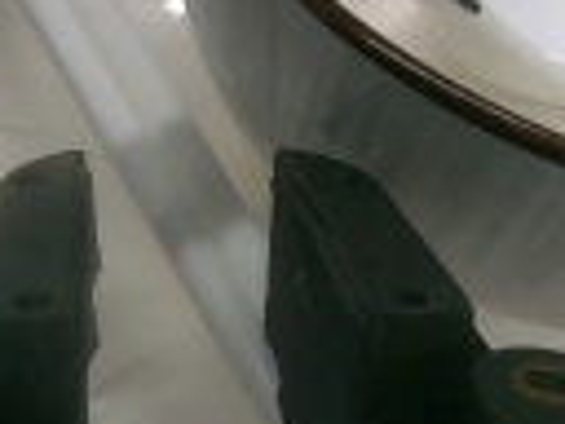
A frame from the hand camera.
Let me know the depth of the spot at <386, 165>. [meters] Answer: 0.094m
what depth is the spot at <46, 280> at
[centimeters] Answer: 7.6cm
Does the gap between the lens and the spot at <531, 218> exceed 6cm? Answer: Yes
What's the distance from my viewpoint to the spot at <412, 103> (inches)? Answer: 3.6in
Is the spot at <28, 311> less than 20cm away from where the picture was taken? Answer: Yes
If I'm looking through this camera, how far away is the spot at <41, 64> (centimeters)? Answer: 16.4cm
